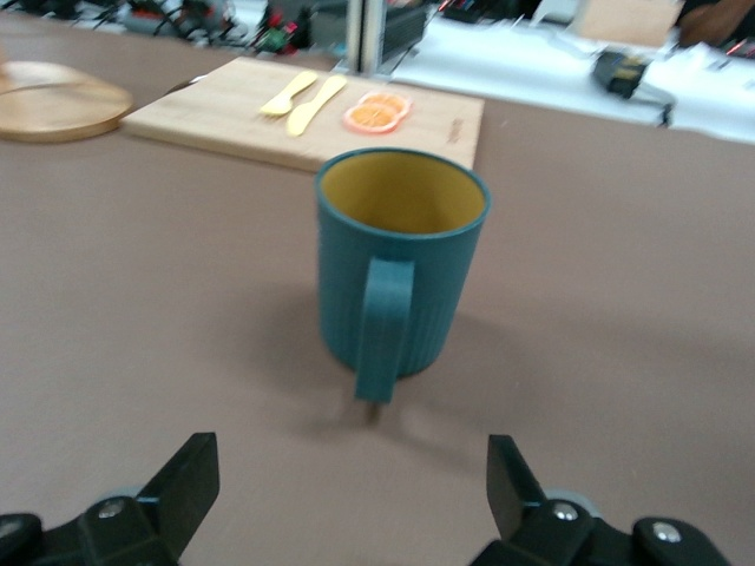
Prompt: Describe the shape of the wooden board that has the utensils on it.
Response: The board is a flat rectangle.

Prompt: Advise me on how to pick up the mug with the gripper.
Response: Close the jaws on either side of the handle, which points towards the gripper, and keep the mug upright as you lift.

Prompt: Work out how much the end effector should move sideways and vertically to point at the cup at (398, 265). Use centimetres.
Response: 1.7 right and 6.9 up

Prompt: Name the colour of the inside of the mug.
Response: The inside of the mug is yellow.

